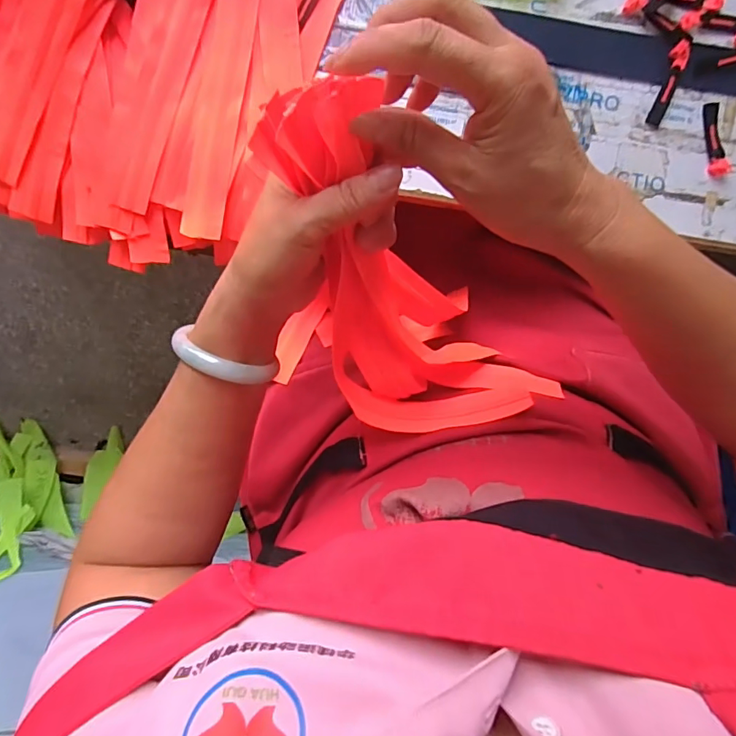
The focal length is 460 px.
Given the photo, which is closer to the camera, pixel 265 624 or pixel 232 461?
pixel 265 624

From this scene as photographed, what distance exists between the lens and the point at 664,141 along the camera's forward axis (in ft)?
1.23

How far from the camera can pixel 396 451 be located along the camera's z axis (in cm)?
35.1

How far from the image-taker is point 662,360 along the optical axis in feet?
0.93

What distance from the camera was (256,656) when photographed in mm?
209

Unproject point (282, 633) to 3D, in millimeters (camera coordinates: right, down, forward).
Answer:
(-40, 121, 222)

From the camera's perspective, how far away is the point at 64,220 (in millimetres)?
380

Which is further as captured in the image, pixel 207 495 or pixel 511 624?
pixel 207 495

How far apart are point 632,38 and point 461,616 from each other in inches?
17.99

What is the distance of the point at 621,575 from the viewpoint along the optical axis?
20.2 centimetres

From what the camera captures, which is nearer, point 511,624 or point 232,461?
point 511,624

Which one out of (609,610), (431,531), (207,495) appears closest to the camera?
(609,610)

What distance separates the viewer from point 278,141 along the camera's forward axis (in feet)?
0.65

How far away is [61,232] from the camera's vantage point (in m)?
0.39

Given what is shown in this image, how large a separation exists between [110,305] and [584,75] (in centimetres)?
110.9

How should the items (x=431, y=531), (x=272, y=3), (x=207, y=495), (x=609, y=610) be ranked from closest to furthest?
1. (x=609, y=610)
2. (x=431, y=531)
3. (x=207, y=495)
4. (x=272, y=3)

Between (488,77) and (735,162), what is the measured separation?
0.34m

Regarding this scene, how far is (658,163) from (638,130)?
3.3 cm

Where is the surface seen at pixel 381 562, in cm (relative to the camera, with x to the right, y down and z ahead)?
(0.7, 9.3, 23.1)

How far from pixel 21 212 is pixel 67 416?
0.95 meters

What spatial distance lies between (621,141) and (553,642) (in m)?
0.38

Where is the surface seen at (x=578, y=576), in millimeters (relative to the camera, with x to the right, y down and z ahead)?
(89, 87, 202)

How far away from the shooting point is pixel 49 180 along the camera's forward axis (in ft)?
1.19
